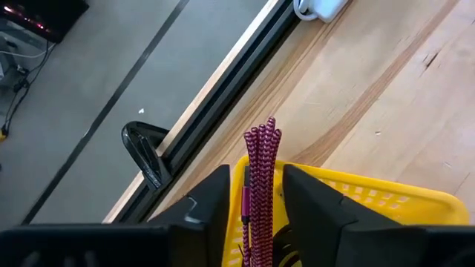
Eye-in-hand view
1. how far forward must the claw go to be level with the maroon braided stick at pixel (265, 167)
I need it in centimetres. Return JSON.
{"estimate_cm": 0.6}
